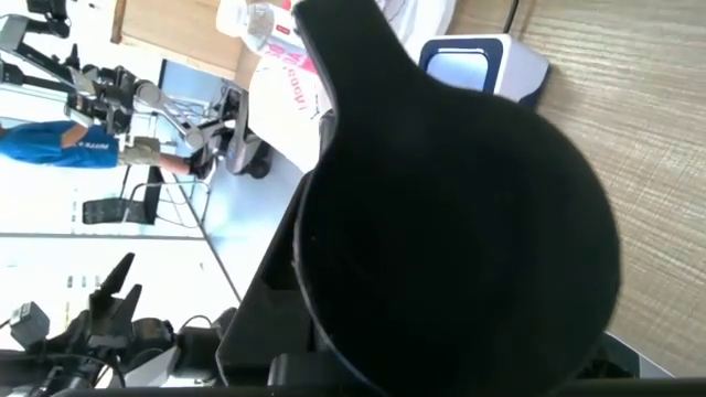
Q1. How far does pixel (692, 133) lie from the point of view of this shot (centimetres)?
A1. It's roughly 22.3 cm from the lens.

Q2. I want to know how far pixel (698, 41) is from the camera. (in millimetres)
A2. I'd estimate 223 mm.

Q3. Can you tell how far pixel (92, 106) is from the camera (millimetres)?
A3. I'd say 1774 mm.

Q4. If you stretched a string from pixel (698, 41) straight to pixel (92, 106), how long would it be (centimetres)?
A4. roughly 219.0 cm

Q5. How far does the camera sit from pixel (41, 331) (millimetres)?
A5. Close to 474 mm.

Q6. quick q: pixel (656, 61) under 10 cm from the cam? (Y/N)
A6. N

